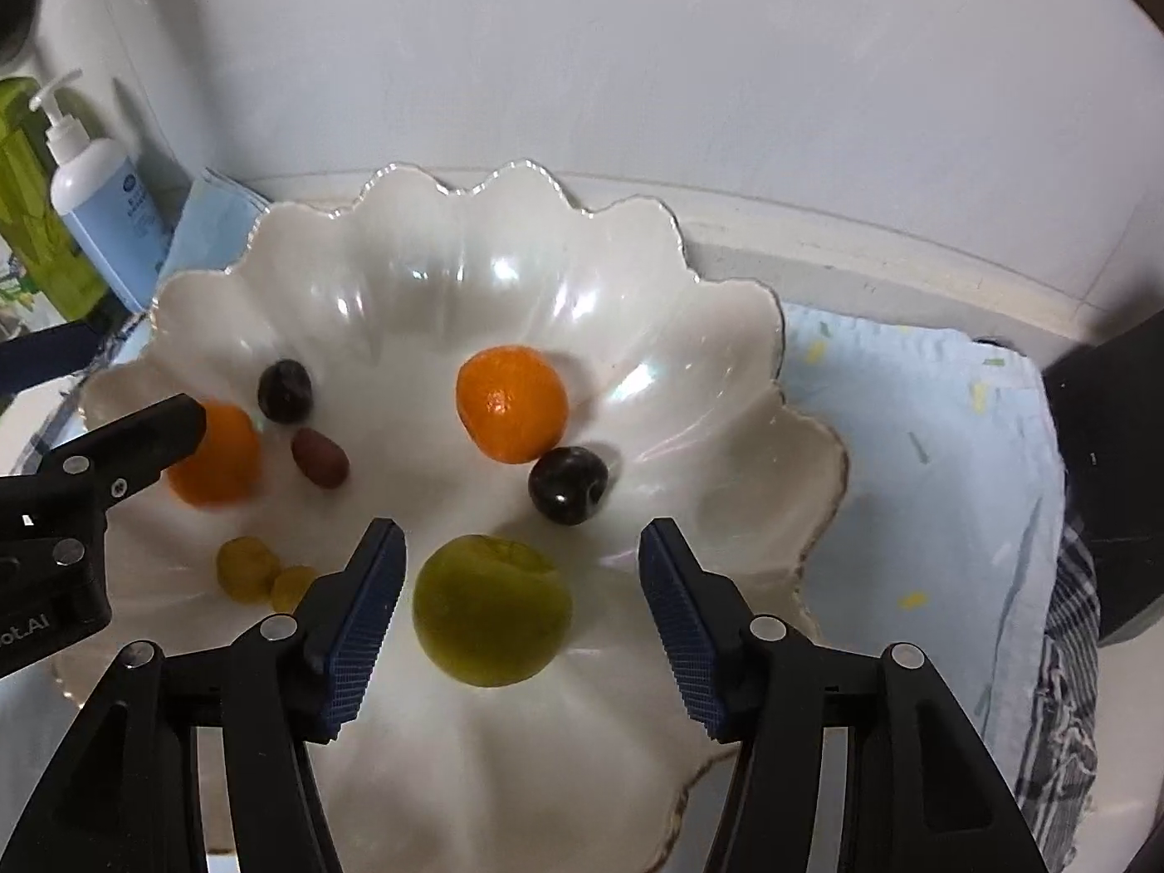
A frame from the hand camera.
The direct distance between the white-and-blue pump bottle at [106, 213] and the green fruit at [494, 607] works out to 31.5 centimetres.
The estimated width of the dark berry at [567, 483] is 2.6 centimetres.
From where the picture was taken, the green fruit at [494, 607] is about 12.8 centimetres away.
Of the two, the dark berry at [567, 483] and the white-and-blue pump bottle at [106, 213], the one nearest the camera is the dark berry.
